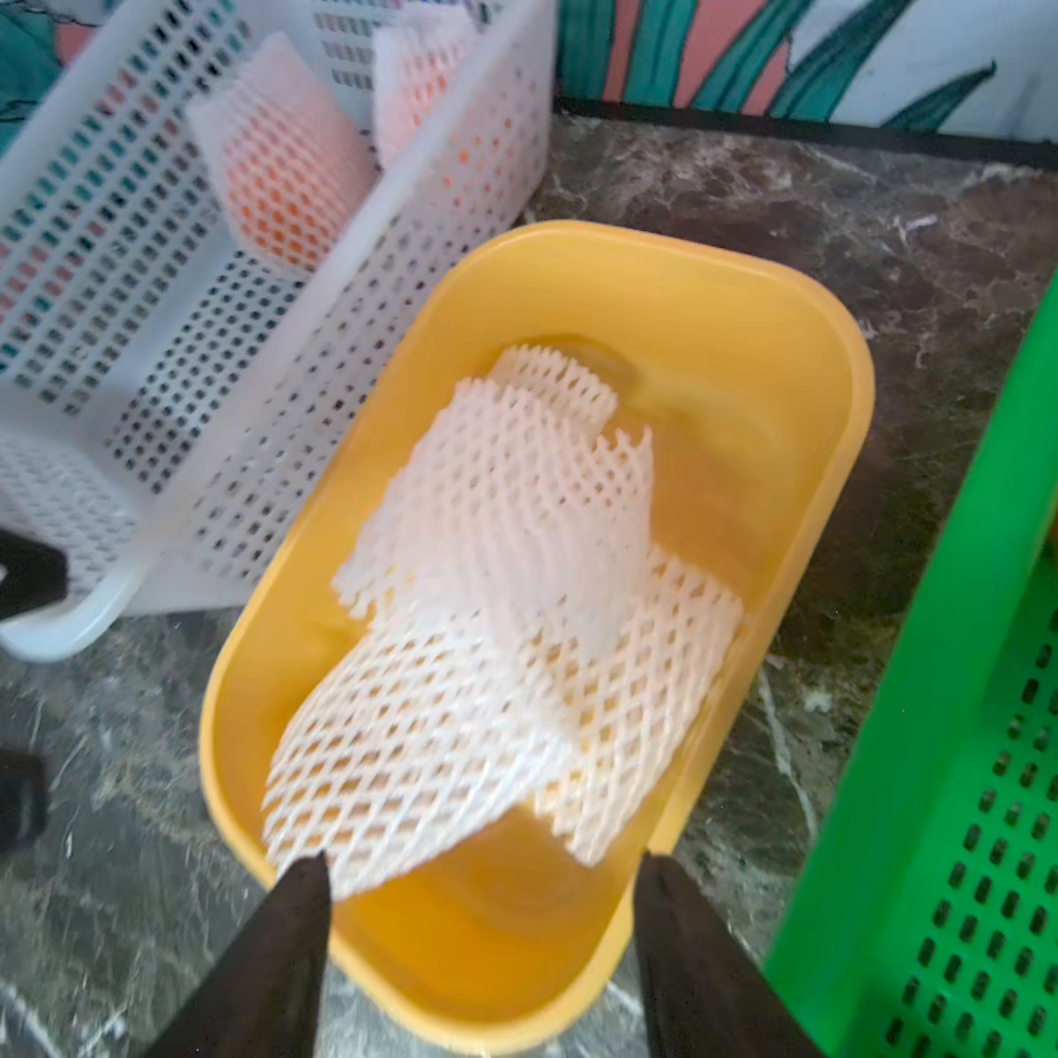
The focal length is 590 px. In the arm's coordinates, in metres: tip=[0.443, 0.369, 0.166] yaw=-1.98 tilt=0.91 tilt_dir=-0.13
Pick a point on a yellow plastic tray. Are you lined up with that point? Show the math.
Yellow plastic tray: at (487, 945)
Where the gripper would land if lowered straight down: (585, 852)
Gap right in the image ≈ -0.039 m
Gap up in the image ≈ -0.029 m
Image right, in the arm's axes = (cos(yaw), sin(yaw)) = (cos(-1.98), sin(-1.98)) = (-0.398, -0.917)
Image up, in the arm's axes = (-sin(yaw), cos(yaw)) = (0.917, -0.398)
Move = gap right × image right + gap up × image up = -0.039 × (-0.398, -0.917) + (-0.029) × (0.917, -0.398) = (-0.011, 0.047) m
New position = tip + move = (0.443, 0.369) + (-0.011, 0.047) = (0.432, 0.416) m
Distance to move = √((-0.011)² + 0.047²) = 0.048 m
Lined up (within 0.02 m)? 0.048 ≥ 0.02, so no
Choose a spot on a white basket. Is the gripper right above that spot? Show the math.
White basket: at (105, 387)
Where the gripper would land if lowered straight down: (585, 852)
Gap right in the image ≈ -0.283 m
Gap up in the image ≈ 0.233 m
Image right, in the arm's axes = (cos(yaw), sin(yaw)) = (cos(-1.98), sin(-1.98)) = (-0.398, -0.917)
Image up, in the arm's axes = (-sin(yaw), cos(yaw)) = (0.917, -0.398)
Move = gap right × image right + gap up × image up = -0.283 × (-0.398, -0.917) + 0.233 × (0.917, -0.398) = (0.326, 0.167) m
New position = tip + move = (0.443, 0.369) + (0.326, 0.167) = (0.769, 0.536) m
Distance to move = √(0.326² + 0.167²) = 0.366 m
Lined up (within 0.02 m)? 0.366 ≥ 0.02, so no
